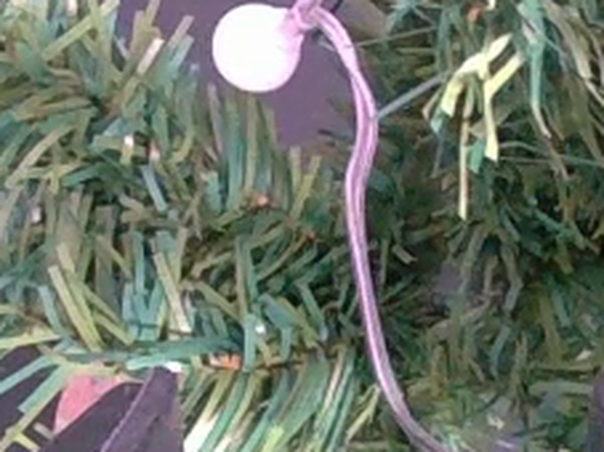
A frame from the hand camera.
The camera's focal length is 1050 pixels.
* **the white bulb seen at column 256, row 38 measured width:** 1.5 cm
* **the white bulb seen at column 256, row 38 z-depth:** 18.3 cm
